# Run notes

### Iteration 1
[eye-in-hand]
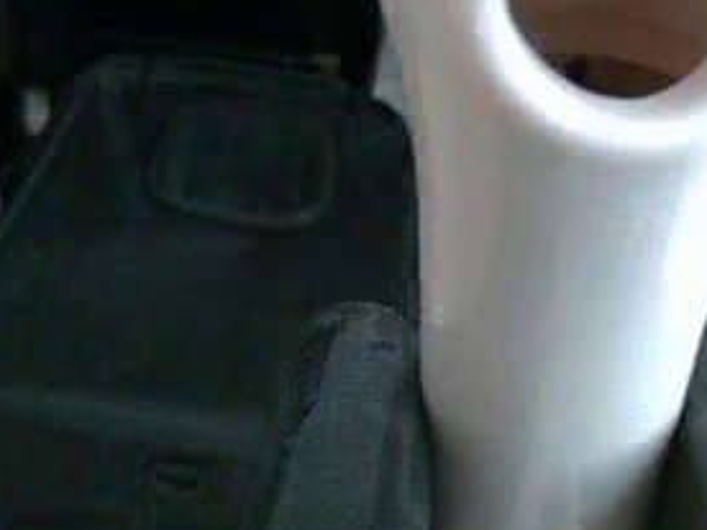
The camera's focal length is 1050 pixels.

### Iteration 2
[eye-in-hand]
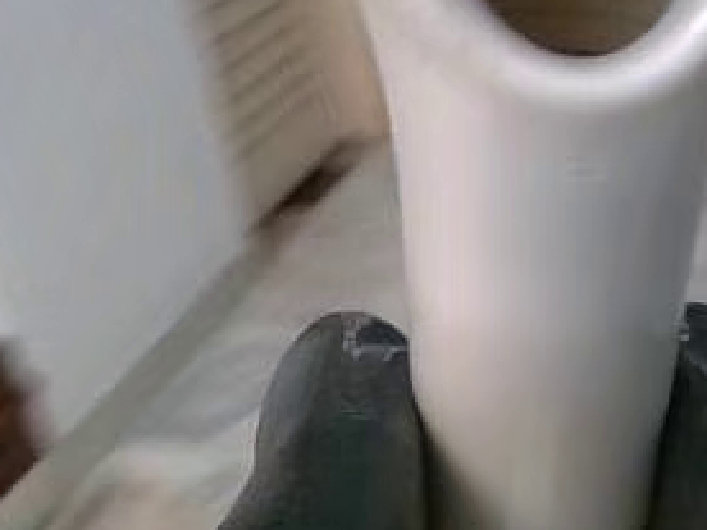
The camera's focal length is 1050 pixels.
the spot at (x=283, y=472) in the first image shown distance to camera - 7cm
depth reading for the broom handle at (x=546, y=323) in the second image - 7cm
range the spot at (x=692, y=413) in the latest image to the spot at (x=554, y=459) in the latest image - 1cm
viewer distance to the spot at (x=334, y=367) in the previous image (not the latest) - 8cm
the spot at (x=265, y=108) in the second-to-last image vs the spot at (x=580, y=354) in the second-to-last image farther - the spot at (x=265, y=108) in the second-to-last image
